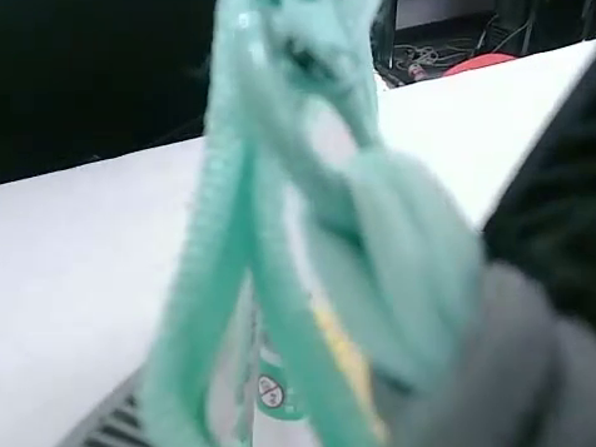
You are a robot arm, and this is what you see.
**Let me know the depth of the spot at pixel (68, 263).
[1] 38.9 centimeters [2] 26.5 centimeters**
1

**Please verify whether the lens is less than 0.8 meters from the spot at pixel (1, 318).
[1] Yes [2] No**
1

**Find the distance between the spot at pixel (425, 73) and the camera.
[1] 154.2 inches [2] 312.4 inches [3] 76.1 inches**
3

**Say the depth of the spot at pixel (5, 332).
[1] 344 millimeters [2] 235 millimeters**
1

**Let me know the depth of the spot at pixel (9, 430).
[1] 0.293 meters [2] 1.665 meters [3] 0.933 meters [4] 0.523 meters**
1

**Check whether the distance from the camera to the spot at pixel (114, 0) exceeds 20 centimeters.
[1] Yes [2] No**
1

